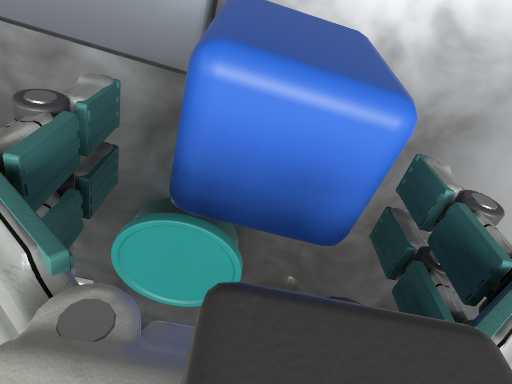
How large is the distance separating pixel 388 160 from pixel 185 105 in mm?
54

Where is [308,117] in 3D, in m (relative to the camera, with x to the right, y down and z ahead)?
(0.013, -0.018, 0.083)

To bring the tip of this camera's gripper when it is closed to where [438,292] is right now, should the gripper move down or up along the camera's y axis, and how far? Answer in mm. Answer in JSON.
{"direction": "down", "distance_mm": 45}

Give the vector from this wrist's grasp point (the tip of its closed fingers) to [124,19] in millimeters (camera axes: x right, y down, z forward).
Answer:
(-66, -73, 18)

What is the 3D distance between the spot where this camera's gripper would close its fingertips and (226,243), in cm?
12.0

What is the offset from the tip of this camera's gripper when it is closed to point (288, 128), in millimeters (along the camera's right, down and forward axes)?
(6, -5, -64)

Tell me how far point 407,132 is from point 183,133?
57 mm

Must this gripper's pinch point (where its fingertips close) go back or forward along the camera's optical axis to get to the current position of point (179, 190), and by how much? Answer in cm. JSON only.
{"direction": "back", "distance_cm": 4.9}

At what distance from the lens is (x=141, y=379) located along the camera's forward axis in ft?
0.145

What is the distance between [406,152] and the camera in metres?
0.240

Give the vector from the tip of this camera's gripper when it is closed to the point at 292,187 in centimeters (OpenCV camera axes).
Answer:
(0.8, 0.9, -5.3)

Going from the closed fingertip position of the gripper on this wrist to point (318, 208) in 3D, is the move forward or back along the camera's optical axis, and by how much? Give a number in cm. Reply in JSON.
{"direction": "back", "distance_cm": 4.9}

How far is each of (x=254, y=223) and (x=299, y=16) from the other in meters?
0.075

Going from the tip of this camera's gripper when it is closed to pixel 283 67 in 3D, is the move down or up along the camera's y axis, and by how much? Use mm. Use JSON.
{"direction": "up", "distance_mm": 18}

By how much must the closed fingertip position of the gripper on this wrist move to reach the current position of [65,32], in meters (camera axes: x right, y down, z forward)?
(-0.097, -0.069, 0.023)

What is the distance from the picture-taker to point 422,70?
20.6 cm

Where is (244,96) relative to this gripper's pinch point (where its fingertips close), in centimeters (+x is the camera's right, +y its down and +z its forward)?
(-0.5, -1.2, -6.9)

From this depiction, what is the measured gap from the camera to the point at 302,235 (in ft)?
0.353

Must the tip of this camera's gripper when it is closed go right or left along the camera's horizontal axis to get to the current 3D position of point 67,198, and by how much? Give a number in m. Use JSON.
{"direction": "left", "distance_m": 0.063}

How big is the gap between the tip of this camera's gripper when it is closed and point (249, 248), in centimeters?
17.1
